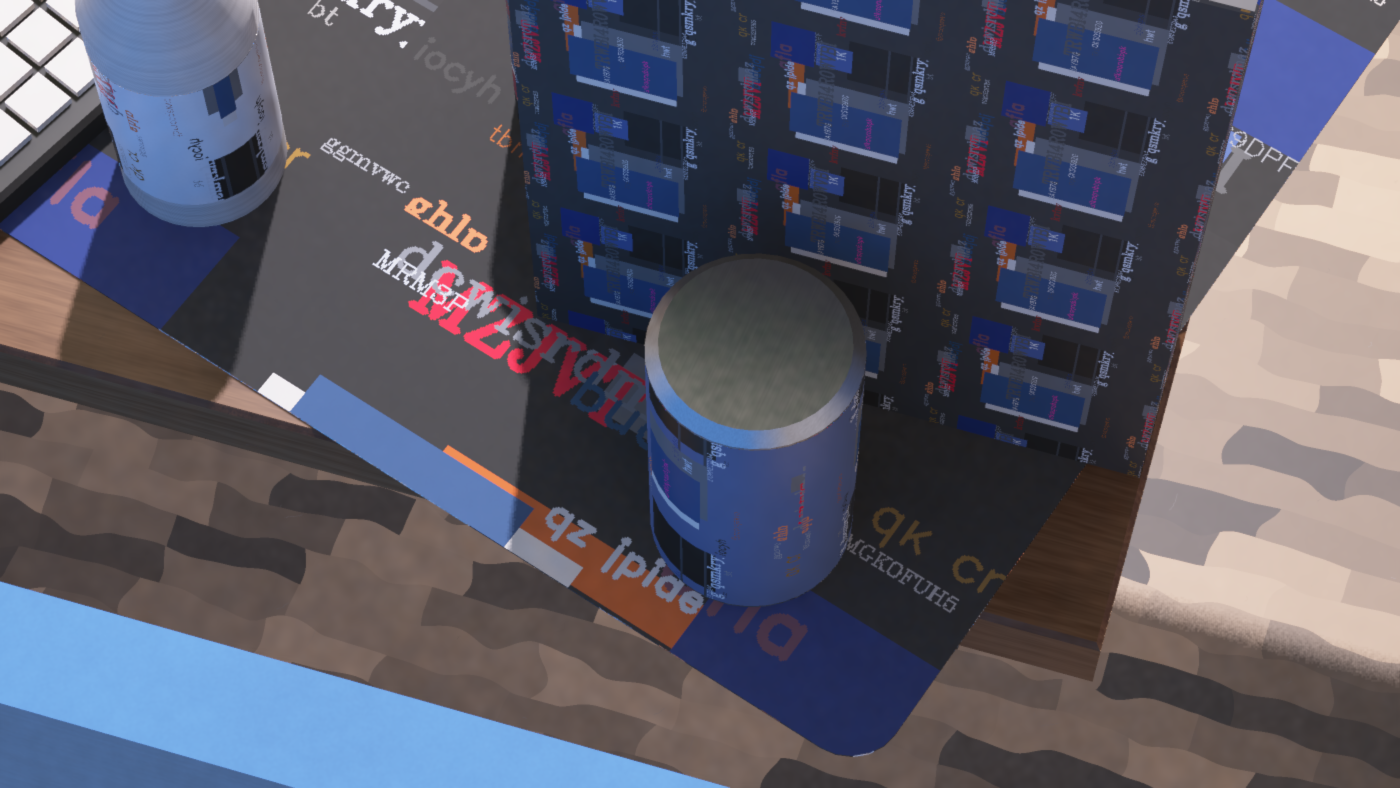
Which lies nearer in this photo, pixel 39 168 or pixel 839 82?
pixel 839 82

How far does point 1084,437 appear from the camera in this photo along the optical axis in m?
1.116

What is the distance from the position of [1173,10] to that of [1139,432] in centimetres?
23.5

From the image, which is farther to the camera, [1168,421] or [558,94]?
[1168,421]

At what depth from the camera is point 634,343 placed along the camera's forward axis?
3.783 feet

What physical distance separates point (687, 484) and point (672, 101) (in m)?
0.118

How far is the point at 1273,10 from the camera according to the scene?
3.984ft

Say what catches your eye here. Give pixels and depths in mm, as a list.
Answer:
- can (753, 427): 1001 mm

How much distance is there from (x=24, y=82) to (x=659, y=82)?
0.942ft

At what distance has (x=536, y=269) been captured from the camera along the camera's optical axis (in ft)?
3.701

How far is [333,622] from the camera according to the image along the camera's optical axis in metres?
1.872

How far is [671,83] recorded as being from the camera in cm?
100.2

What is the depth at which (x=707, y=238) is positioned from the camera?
1076 mm

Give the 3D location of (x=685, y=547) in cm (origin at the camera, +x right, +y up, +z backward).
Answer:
(-0.5, -4.8, -108.2)

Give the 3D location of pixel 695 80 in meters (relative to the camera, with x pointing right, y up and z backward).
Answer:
(-0.001, 0.091, -0.996)

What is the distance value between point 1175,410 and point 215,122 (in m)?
0.920

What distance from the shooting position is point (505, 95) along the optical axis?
3.932 ft

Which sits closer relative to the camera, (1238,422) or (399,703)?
(399,703)
